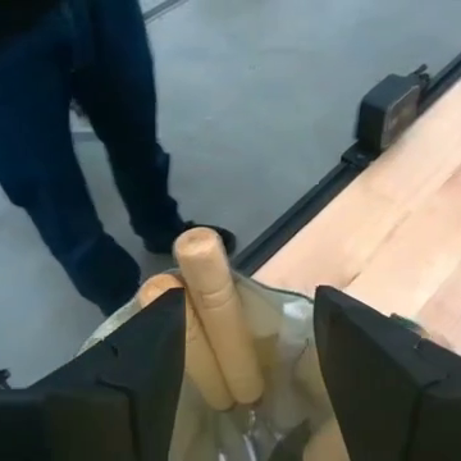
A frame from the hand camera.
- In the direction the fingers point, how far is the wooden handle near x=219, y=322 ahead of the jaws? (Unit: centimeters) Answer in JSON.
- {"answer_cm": 2.8}
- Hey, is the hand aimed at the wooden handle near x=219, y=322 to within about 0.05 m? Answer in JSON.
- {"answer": true}
